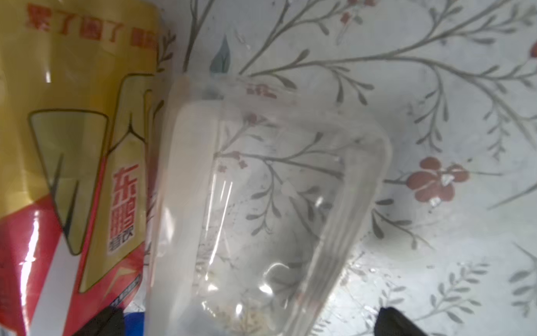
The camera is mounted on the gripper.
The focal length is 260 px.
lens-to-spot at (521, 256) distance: 106 millimetres
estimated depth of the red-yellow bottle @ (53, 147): 75 millimetres
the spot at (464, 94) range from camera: 96 millimetres
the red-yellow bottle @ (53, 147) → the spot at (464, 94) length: 137 millimetres
